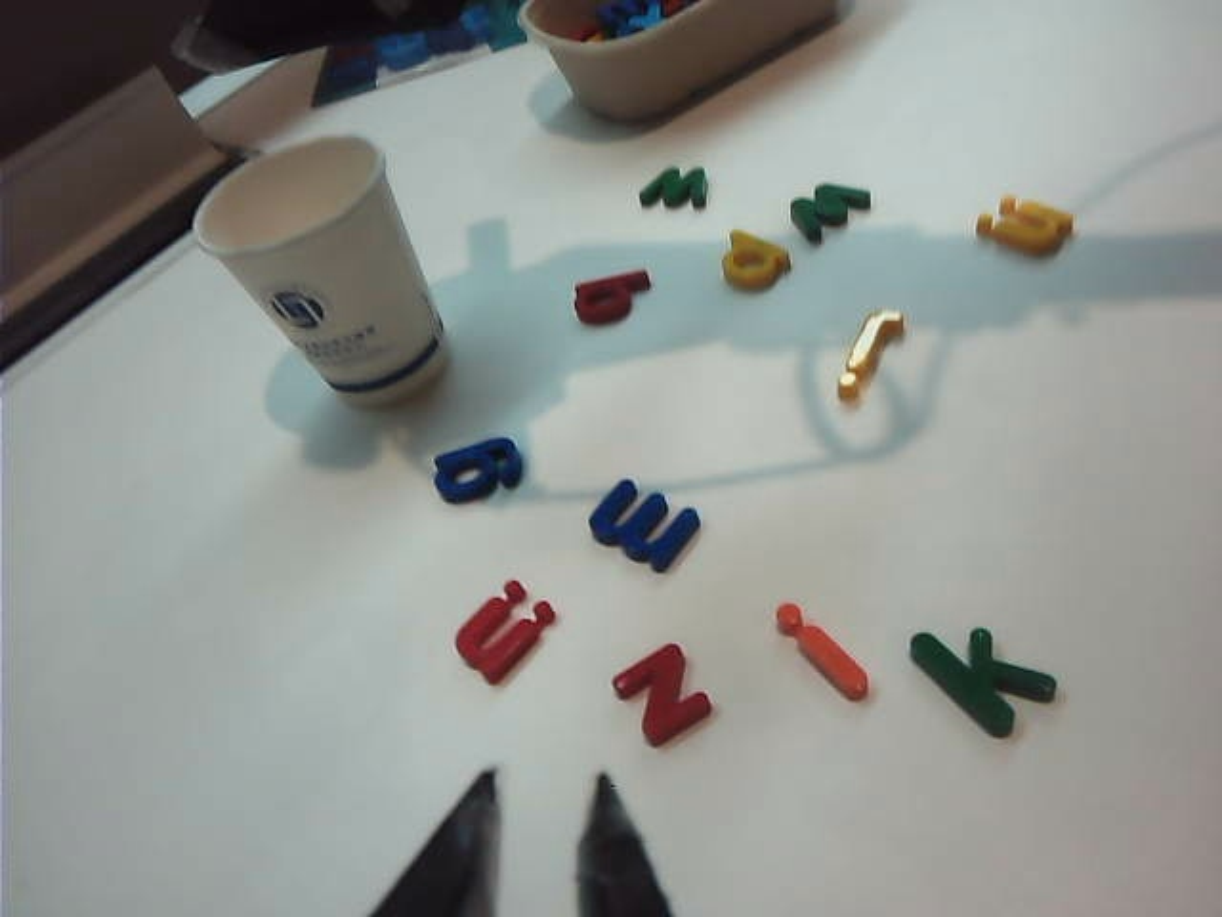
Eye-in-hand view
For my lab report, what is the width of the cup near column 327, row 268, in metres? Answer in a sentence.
The true width of the cup near column 327, row 268 is 0.063m.
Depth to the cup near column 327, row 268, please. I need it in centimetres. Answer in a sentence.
The cup near column 327, row 268 appears at a camera distance of 30.0cm.
